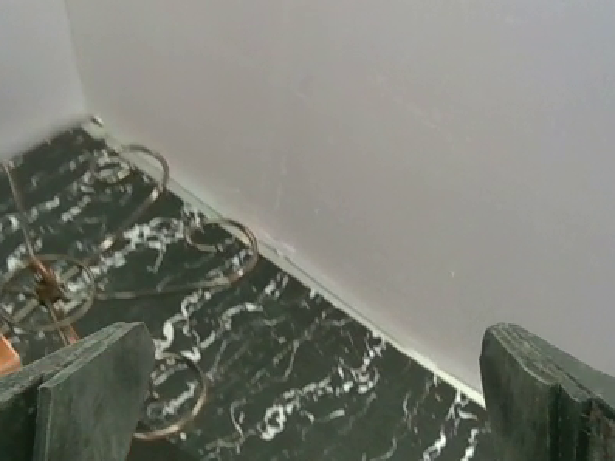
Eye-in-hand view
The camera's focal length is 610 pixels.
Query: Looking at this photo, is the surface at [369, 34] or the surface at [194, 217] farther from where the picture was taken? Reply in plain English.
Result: From the camera's viewpoint, the farther of the surface at [369, 34] and the surface at [194, 217] is the surface at [194, 217].
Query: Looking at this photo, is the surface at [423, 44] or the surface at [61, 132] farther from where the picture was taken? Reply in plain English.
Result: From the camera's viewpoint, the farther of the surface at [423, 44] and the surface at [61, 132] is the surface at [61, 132].
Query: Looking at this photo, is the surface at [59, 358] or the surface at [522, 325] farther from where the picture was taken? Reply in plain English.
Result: From the camera's viewpoint, the farther of the surface at [59, 358] and the surface at [522, 325] is the surface at [522, 325].
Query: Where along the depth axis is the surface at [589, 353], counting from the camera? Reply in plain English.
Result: Measured from the camera, the surface at [589, 353] is 62.5 centimeters away.
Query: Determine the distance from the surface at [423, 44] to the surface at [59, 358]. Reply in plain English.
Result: The vector from the surface at [423, 44] to the surface at [59, 358] has a length of 52.9 centimeters.
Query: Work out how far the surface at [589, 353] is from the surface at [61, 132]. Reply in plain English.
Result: The vector from the surface at [589, 353] to the surface at [61, 132] has a length of 82.1 centimeters.
